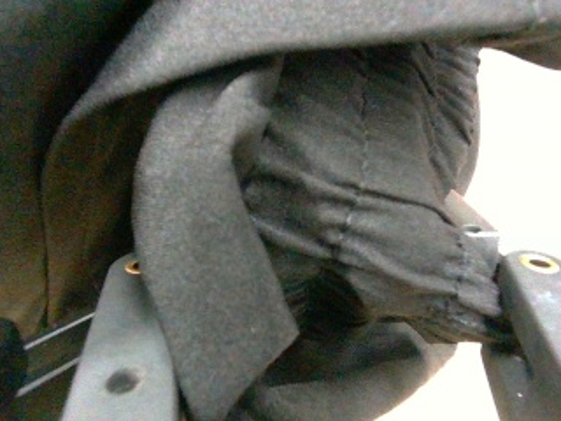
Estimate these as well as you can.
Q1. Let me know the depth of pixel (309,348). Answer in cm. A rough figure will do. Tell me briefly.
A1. Roughly 8 cm from the viewpoint.

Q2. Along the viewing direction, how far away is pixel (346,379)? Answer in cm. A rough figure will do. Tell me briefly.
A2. 8 cm.

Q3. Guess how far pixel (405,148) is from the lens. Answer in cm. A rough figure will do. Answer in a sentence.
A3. It's about 7 cm away.

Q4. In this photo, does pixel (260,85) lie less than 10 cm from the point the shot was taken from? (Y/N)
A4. Y

